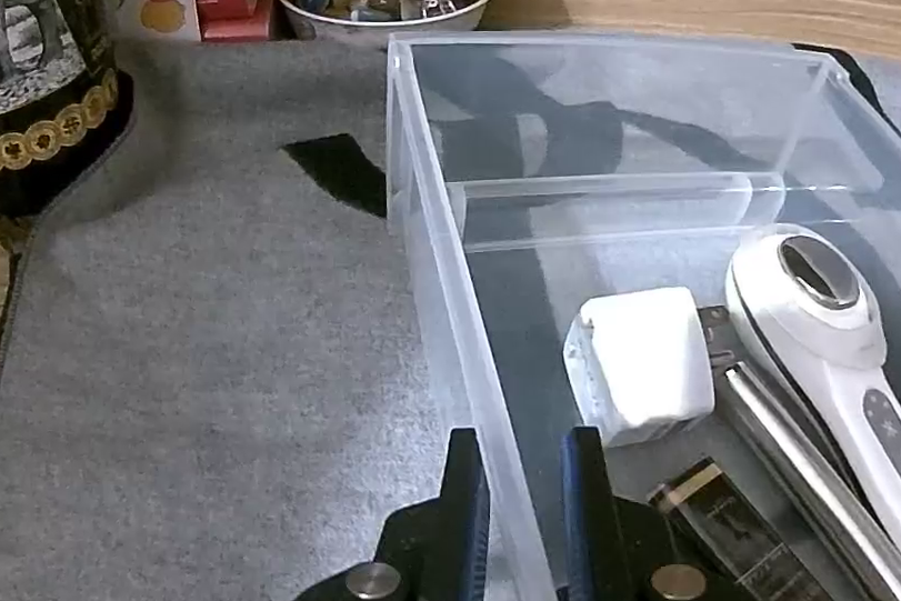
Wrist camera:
From the camera's view, compared with the white charger block at 646,367, is the metal bar right or left? -> right
Toward the white charger block at 646,367 in the image: is the metal bar moved up or down? -> up
Would you say the white charger block at 646,367 is wider than 1.7 centimetres? (Y/N) -> Y
